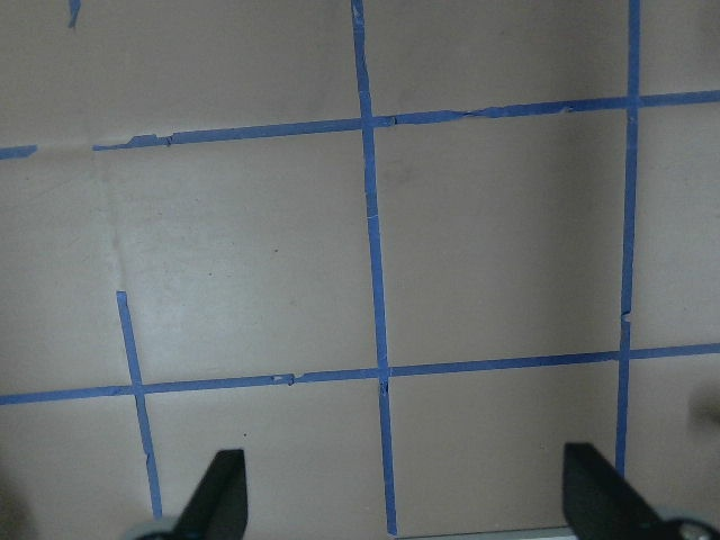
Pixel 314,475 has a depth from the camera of 0.547 meters.
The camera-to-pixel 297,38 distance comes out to 0.455 meters.
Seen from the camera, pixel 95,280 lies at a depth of 0.502 meters.
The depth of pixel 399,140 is 0.473 meters.
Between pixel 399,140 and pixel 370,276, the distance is 0.129 meters.
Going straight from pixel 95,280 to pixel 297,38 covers 0.295 meters.
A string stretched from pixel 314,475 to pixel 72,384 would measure 0.262 meters.
